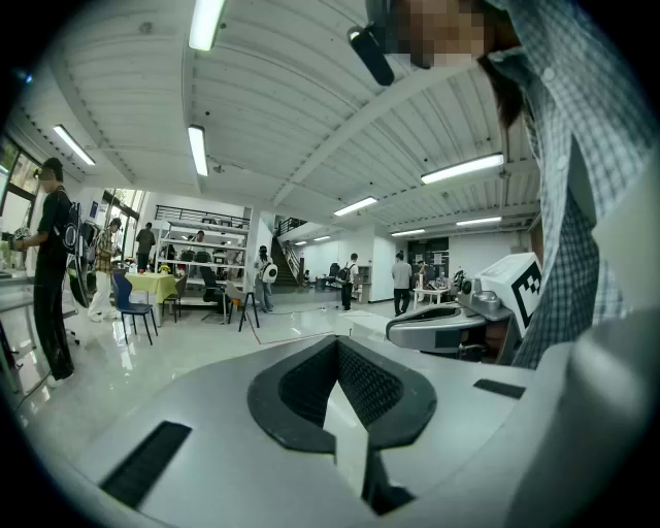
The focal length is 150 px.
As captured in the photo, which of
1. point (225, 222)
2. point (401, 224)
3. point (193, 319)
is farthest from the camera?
point (401, 224)

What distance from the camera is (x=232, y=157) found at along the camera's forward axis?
6.873ft

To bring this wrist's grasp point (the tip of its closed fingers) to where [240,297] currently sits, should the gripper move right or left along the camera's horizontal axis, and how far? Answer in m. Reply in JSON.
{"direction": "left", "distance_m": 1.424}

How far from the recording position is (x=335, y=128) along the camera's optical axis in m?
1.658

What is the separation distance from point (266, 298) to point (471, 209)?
5801 mm

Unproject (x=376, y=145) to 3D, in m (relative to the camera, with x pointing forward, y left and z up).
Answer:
(1.905, -0.618, 1.706)

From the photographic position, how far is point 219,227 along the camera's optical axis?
2.839 metres

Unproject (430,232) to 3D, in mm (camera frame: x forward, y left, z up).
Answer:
(4977, -3420, 1097)

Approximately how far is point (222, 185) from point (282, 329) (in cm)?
345.2

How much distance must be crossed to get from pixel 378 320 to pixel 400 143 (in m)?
2.516

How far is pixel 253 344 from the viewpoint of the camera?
177.7 centimetres

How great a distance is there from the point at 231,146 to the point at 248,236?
79.41 inches

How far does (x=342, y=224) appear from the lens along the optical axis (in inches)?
207.79

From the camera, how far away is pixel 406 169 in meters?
2.346

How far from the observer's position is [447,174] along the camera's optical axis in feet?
5.820

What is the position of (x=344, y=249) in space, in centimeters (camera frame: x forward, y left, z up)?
(591.2, -41.0, 54.7)

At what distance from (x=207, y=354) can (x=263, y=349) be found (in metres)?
0.672

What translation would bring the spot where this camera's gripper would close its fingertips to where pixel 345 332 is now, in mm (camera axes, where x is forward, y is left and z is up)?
(1867, -149, -874)

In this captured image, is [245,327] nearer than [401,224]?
Yes

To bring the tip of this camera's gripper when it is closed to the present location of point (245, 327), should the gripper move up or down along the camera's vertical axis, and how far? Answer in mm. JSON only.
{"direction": "down", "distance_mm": 1020}

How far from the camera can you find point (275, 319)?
9.444 feet

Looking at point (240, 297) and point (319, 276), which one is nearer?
point (240, 297)

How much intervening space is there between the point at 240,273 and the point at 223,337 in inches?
96.54

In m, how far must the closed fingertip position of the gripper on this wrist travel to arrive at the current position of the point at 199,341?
2.450

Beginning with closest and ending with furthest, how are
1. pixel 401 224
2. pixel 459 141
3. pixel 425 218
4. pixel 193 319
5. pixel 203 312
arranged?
pixel 459 141
pixel 193 319
pixel 203 312
pixel 425 218
pixel 401 224

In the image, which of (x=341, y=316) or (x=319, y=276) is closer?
(x=341, y=316)

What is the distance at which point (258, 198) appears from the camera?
148.02 inches
